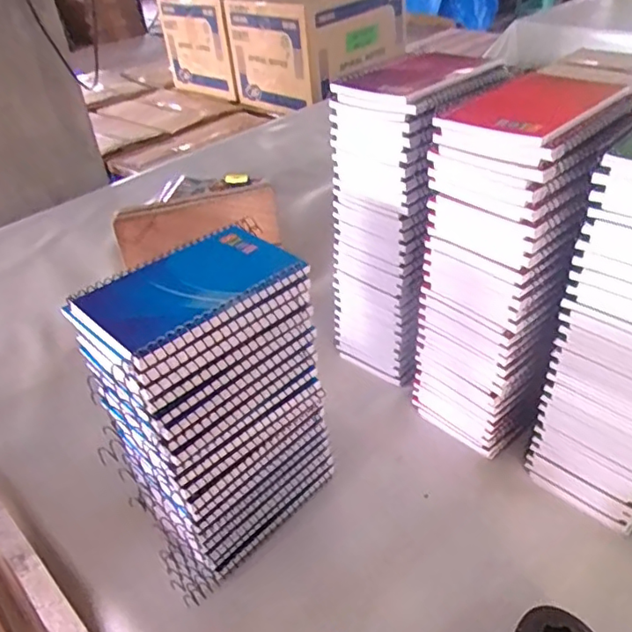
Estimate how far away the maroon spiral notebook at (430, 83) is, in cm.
47.7
